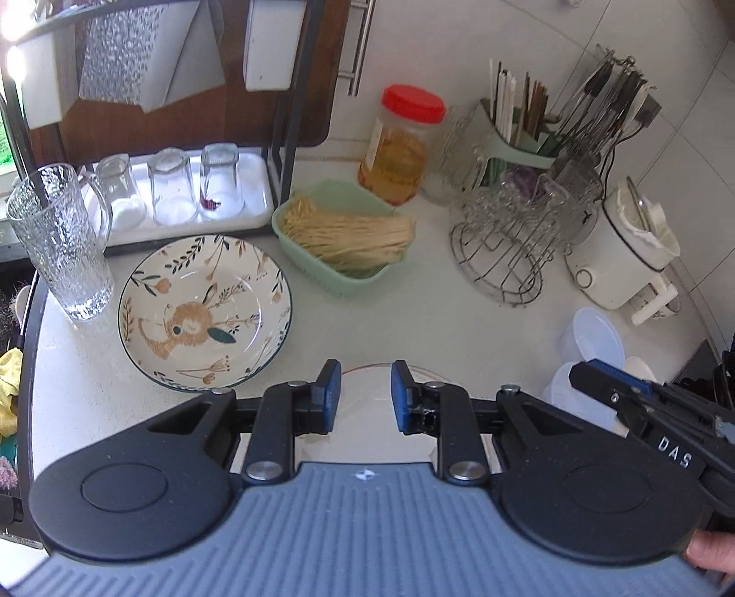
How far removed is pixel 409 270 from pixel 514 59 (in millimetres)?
407

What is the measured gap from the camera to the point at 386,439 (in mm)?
300

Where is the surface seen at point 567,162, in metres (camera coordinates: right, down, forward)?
(0.357, -0.222, 0.506)

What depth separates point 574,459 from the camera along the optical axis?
5.6 cm

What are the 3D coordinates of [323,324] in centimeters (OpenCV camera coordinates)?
(-4.6, 3.9, 36.4)

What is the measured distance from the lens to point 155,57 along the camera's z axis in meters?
0.200

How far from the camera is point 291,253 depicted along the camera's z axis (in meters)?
0.357

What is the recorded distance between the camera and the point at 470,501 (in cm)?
5.0

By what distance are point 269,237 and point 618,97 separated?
648 millimetres

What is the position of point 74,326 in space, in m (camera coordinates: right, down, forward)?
(-0.317, 0.042, 0.271)

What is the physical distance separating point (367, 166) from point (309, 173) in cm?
9.1

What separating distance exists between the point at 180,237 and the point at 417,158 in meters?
0.339

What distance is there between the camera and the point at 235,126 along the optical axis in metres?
0.363

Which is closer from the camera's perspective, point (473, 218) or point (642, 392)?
point (642, 392)

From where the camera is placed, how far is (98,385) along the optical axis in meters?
0.251

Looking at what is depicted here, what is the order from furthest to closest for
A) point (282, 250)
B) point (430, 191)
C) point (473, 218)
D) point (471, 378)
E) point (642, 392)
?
point (430, 191), point (473, 218), point (282, 250), point (471, 378), point (642, 392)

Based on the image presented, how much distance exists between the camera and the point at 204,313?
0.326m

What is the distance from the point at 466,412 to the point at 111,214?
0.398 m

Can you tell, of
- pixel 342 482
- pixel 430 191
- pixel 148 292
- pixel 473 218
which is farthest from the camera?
pixel 430 191

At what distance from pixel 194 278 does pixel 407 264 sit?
264 mm

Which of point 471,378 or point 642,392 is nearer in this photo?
point 642,392

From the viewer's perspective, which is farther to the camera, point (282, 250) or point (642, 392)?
point (282, 250)

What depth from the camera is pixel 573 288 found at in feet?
1.735
